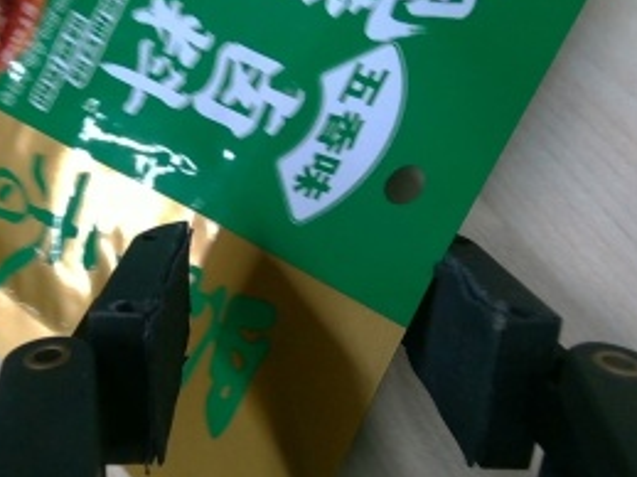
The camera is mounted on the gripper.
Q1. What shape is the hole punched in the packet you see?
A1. The hole is round.

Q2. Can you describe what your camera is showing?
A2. A green and gold packet with Chinese writing lies on a pale wood-grain surface, with black gripper fingers on either side of it.

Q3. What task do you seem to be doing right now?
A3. Picking up a packet

Q4. Depth of the pouch seen at column 279, row 65 from the viewer? No need to be exact. Use a full sentence.
A4. The camera's distance to the pouch seen at column 279, row 65 comes out to 12 centimetres.

Q5. Find the distance between the pouch seen at column 279, row 65 and the surface at column 271, row 286. No need to be exact. Use a full sentence.
A5. A string stretched from the pouch seen at column 279, row 65 to the surface at column 271, row 286 would measure 5 centimetres.

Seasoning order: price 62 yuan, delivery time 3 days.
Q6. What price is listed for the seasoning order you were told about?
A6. 62 yuan

